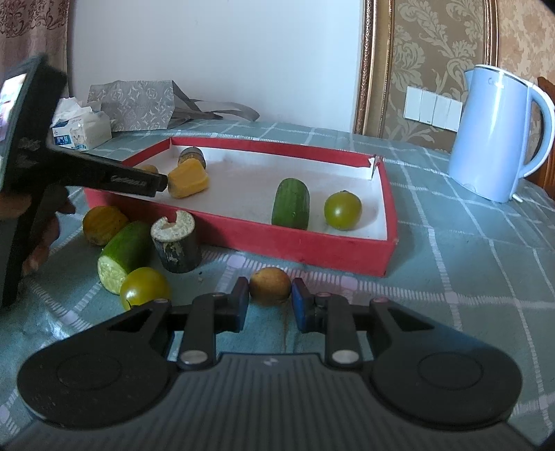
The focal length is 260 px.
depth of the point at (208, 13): 25 in
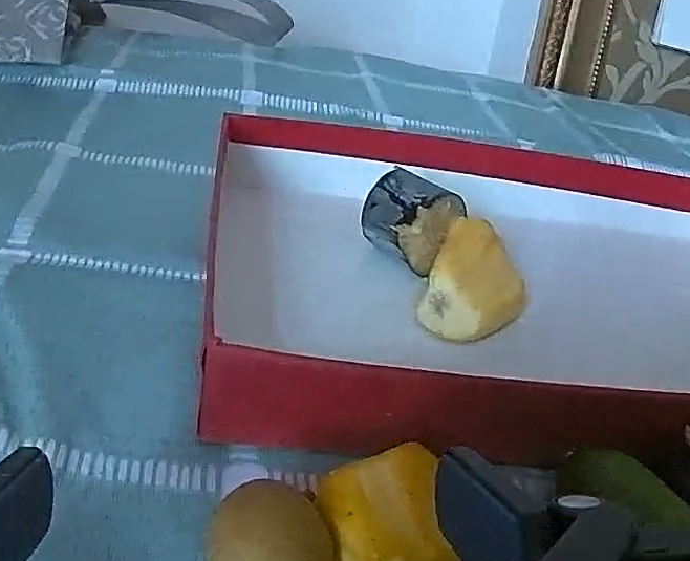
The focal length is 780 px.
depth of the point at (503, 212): 15 in
